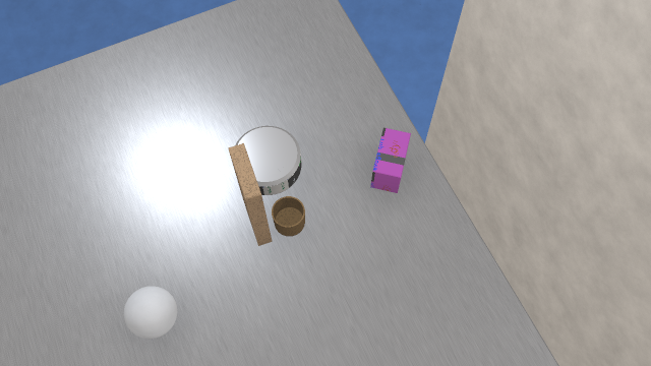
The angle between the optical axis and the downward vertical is 25 degrees.
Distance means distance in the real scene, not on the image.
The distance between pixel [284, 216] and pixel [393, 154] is 153 millimetres.
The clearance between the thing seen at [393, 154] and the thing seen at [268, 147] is 91 millimetres.
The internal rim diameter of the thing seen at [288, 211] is 37 millimetres.
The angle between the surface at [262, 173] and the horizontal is 0 degrees.
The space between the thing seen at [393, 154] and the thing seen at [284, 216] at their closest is 91 millimetres.
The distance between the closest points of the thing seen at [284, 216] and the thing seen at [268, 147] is 20 millimetres.
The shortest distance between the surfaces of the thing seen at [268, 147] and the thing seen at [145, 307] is 160 millimetres.
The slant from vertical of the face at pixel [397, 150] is 90 degrees.
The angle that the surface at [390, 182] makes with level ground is 90 degrees.
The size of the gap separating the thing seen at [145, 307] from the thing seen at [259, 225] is 115 millimetres.
